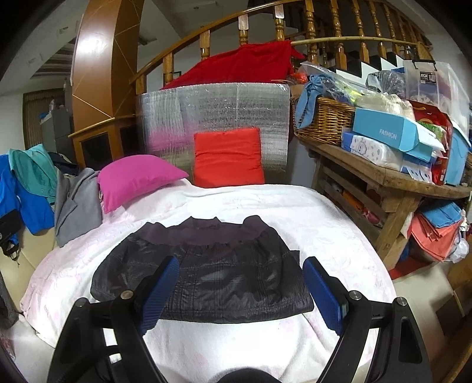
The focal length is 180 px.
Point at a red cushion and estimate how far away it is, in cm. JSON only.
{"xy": [227, 159], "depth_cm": 95.6}
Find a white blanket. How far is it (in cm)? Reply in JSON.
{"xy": [295, 212], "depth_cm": 65.7}
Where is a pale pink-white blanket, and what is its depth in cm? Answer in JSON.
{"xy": [224, 348], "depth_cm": 26.0}
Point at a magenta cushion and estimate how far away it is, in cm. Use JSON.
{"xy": [136, 177], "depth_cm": 62.6}
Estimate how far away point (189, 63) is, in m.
3.113
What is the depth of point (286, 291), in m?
0.316
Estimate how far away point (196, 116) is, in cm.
97.1
